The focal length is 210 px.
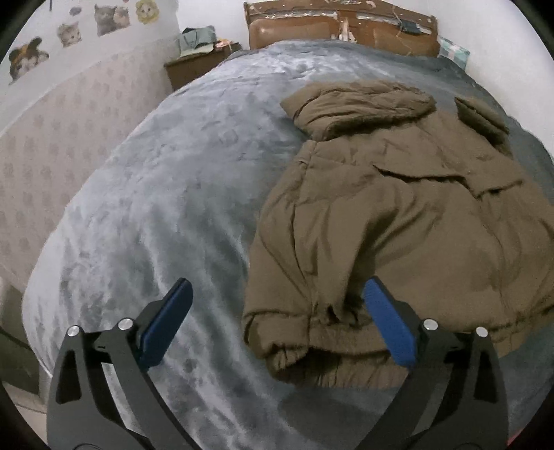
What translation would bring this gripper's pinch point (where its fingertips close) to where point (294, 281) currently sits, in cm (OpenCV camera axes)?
(1.6, 1.9, 6.6)

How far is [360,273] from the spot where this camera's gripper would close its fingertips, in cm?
10.4

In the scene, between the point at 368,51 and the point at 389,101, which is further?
the point at 368,51

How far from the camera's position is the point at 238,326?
0.192 metres

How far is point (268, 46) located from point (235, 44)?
396mm

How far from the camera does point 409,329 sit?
6.5 cm

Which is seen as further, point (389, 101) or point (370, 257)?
point (389, 101)

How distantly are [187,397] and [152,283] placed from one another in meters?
0.138

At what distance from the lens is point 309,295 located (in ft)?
0.611

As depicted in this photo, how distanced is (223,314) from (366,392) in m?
0.161

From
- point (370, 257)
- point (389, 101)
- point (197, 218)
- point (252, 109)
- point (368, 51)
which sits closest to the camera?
point (370, 257)

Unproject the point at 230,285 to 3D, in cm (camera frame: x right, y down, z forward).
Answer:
(-5.2, 6.7, 22.3)

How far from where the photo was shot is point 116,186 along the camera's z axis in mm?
371

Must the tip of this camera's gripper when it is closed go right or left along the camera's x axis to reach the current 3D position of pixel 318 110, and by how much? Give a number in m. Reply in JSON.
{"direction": "right", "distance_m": 0.078}

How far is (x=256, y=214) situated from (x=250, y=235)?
0.115 feet

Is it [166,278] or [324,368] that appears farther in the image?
[166,278]

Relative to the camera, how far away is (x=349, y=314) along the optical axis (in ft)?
0.559

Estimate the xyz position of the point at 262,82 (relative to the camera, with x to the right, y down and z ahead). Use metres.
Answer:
(-0.056, -0.514, 0.658)

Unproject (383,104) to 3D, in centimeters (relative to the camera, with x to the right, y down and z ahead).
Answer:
(22.4, -25.3, 36.2)

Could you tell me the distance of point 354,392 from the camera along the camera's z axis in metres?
0.138

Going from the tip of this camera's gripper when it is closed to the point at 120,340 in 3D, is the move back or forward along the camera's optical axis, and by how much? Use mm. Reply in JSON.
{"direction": "back", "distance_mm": 77}

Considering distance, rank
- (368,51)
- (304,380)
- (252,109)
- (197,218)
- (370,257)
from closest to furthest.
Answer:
(304,380), (370,257), (197,218), (252,109), (368,51)

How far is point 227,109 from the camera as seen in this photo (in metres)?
0.532

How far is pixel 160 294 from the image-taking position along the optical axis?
21.1 cm

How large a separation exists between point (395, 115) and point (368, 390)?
45.8 centimetres

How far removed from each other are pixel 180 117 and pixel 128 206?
1.256 ft

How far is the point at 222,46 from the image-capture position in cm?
132.4
